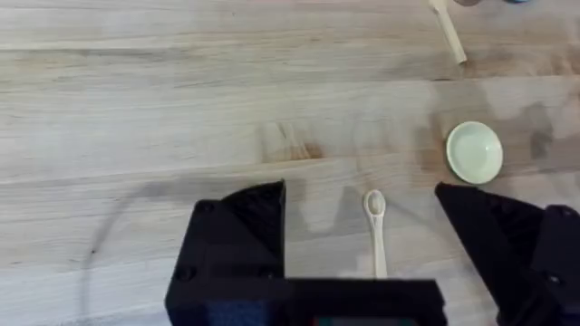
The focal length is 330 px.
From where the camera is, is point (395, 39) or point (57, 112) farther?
point (395, 39)

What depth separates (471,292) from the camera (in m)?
0.405

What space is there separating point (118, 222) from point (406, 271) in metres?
0.327

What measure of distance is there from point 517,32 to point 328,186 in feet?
1.185

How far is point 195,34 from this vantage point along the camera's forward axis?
379 millimetres

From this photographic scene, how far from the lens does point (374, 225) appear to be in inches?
15.34

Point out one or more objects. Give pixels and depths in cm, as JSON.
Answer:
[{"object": "spoon", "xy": [375, 230], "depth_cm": 38.9}]

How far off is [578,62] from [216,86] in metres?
0.522

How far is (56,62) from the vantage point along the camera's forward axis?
34.6cm

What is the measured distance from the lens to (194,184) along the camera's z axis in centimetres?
35.7

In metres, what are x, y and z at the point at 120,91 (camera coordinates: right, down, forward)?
(-0.180, -0.080, 0.355)

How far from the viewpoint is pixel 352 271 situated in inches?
14.94

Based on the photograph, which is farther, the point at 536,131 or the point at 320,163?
the point at 536,131

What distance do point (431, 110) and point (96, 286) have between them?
1.422 feet

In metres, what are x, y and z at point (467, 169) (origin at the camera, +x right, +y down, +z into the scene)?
(0.228, 0.005, 0.419)

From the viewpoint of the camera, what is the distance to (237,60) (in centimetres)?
38.5

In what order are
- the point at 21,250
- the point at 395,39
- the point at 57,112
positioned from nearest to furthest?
the point at 21,250, the point at 57,112, the point at 395,39

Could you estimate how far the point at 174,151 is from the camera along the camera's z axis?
1.175 feet
